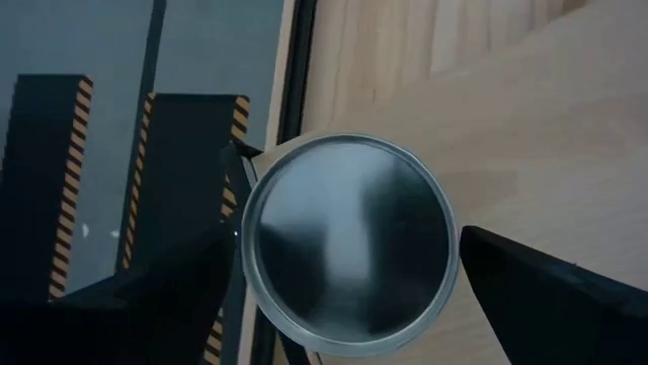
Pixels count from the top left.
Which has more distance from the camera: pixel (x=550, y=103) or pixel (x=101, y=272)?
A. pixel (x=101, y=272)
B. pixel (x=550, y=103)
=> A.
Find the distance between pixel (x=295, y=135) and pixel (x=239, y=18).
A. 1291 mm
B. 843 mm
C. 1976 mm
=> A.
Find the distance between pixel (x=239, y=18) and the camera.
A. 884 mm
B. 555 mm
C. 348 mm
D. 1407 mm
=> D.
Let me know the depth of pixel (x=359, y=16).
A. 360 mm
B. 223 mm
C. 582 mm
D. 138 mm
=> A.
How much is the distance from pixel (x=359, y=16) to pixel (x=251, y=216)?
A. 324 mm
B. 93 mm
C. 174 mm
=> A.
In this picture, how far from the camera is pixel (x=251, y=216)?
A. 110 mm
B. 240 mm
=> A.
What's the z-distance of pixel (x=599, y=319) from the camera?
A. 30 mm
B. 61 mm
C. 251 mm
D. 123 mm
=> B.
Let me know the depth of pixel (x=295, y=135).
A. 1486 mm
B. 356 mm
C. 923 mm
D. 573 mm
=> B.
